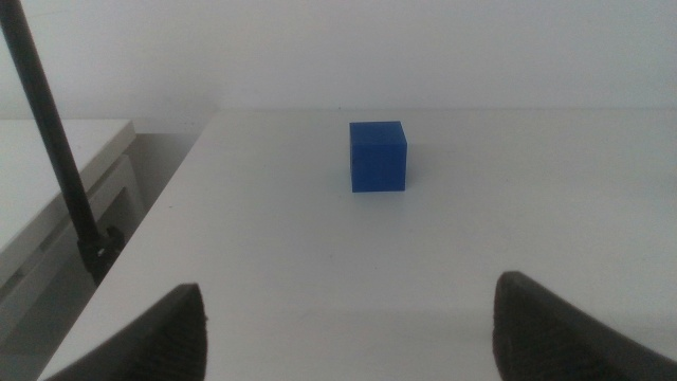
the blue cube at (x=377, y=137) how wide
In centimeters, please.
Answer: I'd estimate 5 cm.
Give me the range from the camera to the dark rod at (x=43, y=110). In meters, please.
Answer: 0.42 m, roughly.
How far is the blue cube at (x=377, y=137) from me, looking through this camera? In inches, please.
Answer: The camera is 17 in from the blue cube at (x=377, y=137).
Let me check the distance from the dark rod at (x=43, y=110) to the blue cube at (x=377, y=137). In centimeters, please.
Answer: Best guess: 29 cm.
